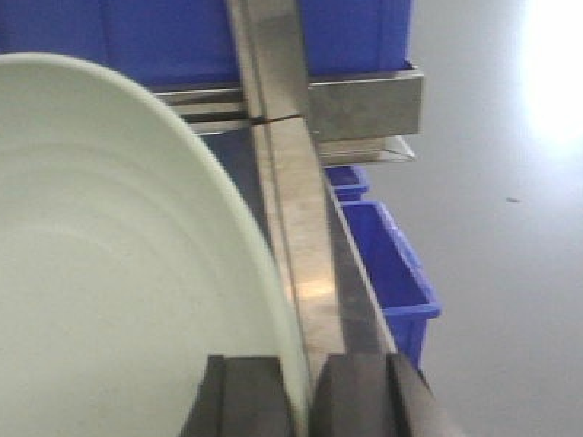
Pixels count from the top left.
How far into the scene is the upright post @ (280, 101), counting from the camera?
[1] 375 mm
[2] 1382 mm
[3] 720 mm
[3] 720 mm

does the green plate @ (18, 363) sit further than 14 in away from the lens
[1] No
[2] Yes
[1] No

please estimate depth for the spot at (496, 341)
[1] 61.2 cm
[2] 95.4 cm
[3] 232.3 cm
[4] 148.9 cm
[4] 148.9 cm

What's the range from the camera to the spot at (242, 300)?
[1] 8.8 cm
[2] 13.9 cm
[2] 13.9 cm

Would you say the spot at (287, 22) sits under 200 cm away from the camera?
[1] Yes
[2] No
[1] Yes

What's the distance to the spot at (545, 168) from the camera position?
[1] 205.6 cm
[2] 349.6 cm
[1] 205.6 cm

